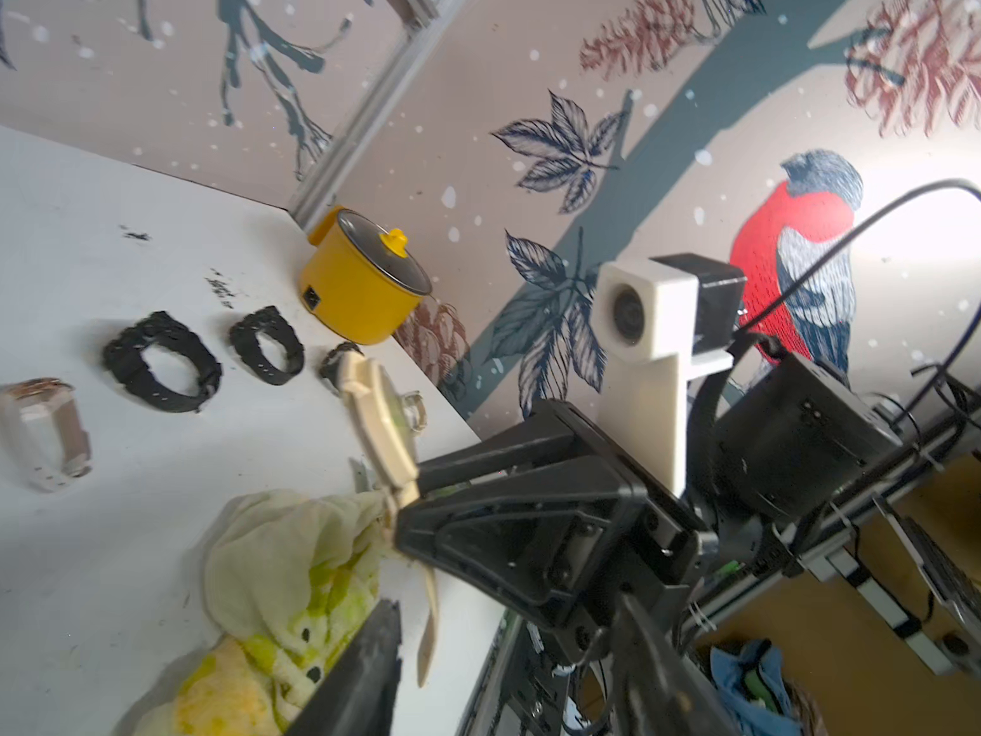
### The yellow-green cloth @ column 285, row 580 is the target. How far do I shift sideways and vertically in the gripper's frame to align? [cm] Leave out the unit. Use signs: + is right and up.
[-14.4, -15.5]

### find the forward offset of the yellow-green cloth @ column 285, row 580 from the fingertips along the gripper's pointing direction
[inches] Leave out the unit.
5.2

